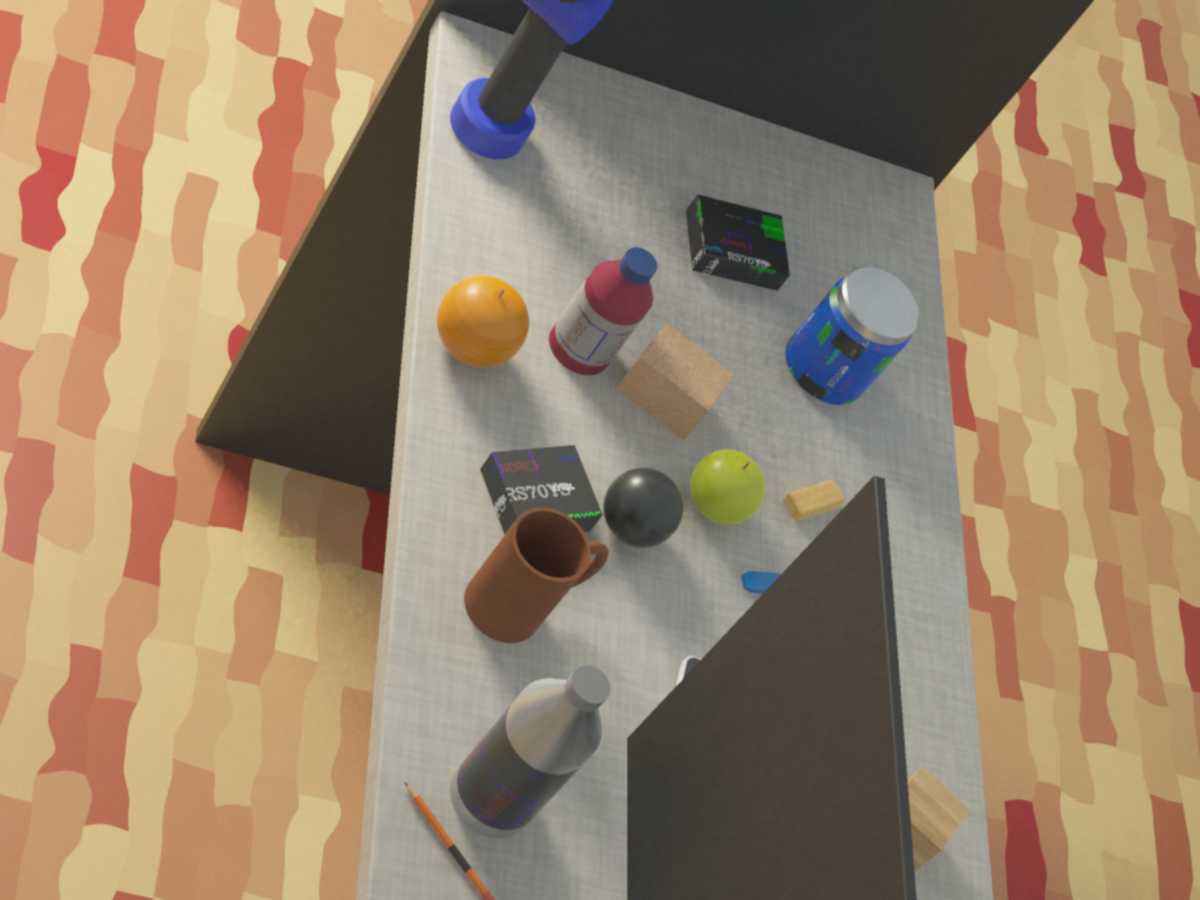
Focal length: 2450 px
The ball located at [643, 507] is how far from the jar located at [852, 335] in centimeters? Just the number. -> 29
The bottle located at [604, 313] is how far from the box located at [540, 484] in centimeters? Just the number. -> 16
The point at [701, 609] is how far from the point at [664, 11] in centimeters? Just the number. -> 60
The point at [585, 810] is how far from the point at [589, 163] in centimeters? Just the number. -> 67
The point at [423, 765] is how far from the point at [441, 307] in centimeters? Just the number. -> 41
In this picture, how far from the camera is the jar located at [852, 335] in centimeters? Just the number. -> 217
